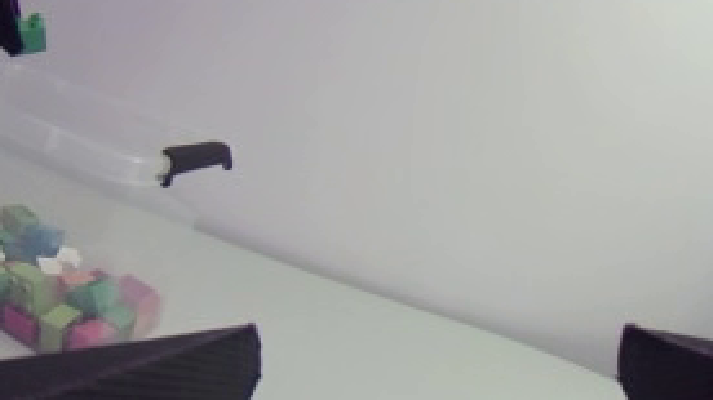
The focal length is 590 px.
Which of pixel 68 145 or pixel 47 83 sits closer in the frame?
pixel 68 145

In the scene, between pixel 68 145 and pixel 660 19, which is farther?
pixel 660 19

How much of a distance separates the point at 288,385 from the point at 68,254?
22.4cm

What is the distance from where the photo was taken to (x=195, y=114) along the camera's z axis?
2.649 ft

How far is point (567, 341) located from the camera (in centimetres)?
79.9

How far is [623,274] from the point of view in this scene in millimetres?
774

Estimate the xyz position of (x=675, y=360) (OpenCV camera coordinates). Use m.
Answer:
(0.052, 0.027, 0.085)

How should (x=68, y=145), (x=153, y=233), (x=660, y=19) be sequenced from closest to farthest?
1. (x=68, y=145)
2. (x=153, y=233)
3. (x=660, y=19)

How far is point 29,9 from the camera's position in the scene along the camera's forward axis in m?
0.811

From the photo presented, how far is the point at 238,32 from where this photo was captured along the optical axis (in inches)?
30.78

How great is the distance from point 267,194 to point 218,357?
0.724m

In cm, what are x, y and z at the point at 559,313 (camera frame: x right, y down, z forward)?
(28.6, 16.5, 79.4)

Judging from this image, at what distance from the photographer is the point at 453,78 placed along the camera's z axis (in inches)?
29.89

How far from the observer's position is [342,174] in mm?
797

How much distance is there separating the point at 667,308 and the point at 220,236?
664 millimetres

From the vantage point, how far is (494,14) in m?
0.738

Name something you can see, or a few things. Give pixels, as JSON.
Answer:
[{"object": "container", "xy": [99, 143]}]

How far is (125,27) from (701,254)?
91.4 centimetres
